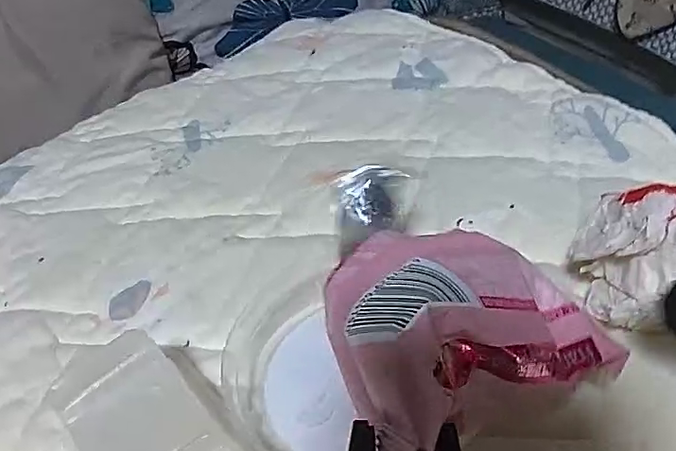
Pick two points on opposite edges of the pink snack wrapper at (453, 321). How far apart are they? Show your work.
Real span ≈ 5.4 cm
Opposite edges: (411, 236), (501, 417)
Span in the image = √((501 - 411)² + (417 - 236)²) = 202 px
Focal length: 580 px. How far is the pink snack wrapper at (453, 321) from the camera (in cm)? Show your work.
Distance = focal length · real span / span in the image = 580 · 5.4 / 202 = 15.5 cm
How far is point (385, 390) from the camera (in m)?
0.133
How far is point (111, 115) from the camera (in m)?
0.370
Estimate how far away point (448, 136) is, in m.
0.306
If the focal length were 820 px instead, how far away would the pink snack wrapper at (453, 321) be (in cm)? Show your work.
Distance = focal length · real span / span in the image = 820 · 5.4 / 202 = 21.9 cm
